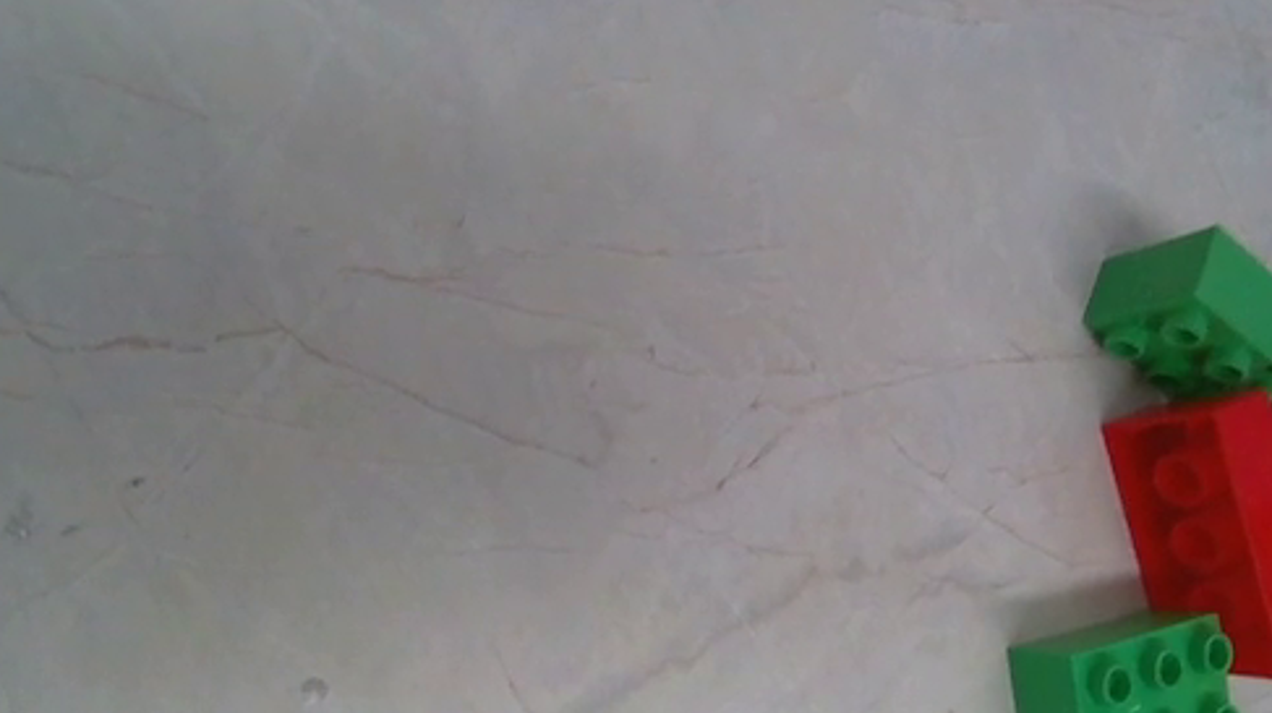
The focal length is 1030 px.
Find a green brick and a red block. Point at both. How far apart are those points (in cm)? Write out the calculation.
Green brick: pixel (1121, 701), depth ~ 21.7 cm
Red block: pixel (1202, 474), depth ~ 23.2 cm
Difference across the image ~ 5.5 cm
Depth difference = 23.2 - 21.7 = 1.5 cm
Distance = sqrt(difference across the image**2 + depth difference**2) = sqrt(5.5**2 + 1.5**2) = 5.7 cm
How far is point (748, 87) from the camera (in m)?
0.213
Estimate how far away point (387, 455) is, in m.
0.178
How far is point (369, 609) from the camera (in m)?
0.175
